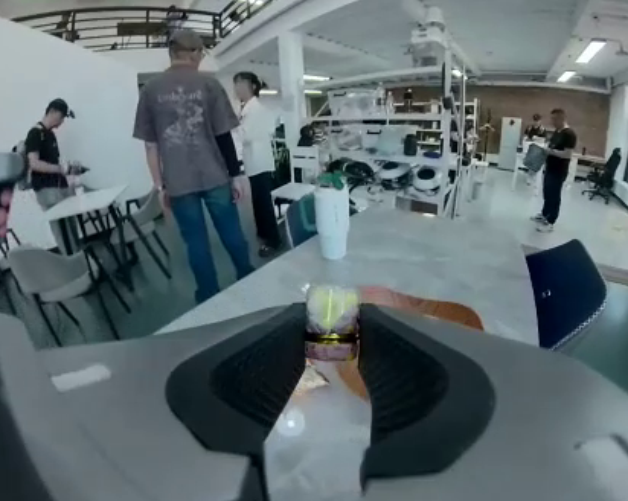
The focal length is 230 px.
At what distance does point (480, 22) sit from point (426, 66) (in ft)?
6.270

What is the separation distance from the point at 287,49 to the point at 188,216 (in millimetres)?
2565

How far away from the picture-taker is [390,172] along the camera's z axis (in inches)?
85.99

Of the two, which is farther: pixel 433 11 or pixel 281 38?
pixel 281 38

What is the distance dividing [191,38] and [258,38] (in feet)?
8.397

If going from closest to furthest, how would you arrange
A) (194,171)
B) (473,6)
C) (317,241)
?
(317,241), (194,171), (473,6)

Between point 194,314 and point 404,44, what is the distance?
4740mm

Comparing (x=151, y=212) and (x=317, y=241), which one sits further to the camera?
(x=151, y=212)

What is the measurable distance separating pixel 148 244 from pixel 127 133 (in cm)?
175.7

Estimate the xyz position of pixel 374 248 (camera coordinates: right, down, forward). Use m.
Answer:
(0.187, -0.001, 0.711)

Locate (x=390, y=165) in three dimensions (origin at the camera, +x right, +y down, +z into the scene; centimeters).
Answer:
(81.7, -88.6, 223.3)

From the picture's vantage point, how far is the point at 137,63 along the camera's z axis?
2655 mm

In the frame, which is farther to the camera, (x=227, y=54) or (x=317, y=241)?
(x=227, y=54)

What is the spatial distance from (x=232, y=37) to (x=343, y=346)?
4560mm

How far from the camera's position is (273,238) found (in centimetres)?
219.9

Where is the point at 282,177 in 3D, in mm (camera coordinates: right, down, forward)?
(-369, -822, 2535)

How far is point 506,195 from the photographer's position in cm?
320.8

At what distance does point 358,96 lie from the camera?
2.033 m

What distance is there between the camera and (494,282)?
1.647 ft

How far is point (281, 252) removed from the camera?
2145 mm

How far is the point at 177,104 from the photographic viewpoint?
898mm

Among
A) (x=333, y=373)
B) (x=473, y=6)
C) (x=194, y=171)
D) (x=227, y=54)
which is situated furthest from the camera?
(x=227, y=54)

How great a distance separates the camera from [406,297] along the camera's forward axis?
1.425 feet
